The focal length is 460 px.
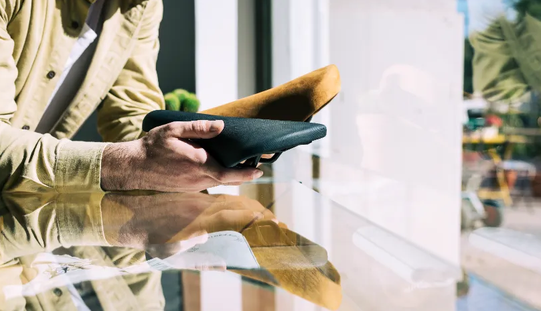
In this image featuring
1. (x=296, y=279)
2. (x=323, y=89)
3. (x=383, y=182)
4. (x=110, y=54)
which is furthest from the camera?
(x=383, y=182)

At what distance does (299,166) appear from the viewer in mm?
2787

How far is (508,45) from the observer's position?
2555mm

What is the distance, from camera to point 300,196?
1.99ft

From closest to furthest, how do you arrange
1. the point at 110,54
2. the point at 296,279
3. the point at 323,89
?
1. the point at 296,279
2. the point at 323,89
3. the point at 110,54

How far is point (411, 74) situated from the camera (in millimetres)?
2451

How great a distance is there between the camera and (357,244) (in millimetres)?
313

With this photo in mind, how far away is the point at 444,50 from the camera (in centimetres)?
242

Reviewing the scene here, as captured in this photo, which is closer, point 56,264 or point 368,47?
point 56,264

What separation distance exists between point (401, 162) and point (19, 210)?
8.15 ft

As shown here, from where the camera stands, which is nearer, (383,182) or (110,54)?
(110,54)

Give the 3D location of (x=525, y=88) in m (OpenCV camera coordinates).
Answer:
(1.47, -0.38, 2.61)

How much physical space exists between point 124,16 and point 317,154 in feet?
6.88

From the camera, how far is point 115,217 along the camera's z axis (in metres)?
0.40

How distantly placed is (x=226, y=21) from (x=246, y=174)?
8.04 ft

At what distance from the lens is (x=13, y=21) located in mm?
698

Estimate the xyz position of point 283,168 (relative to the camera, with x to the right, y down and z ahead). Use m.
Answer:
(0.07, 0.07, 2.57)

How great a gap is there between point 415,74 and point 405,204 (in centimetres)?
83

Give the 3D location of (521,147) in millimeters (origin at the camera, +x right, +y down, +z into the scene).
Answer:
(1546, -51, 2787)

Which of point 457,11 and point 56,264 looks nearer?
point 56,264

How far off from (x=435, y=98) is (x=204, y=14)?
4.59 feet

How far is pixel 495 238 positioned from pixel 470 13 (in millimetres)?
1269

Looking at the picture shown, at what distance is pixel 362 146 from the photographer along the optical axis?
2739 millimetres
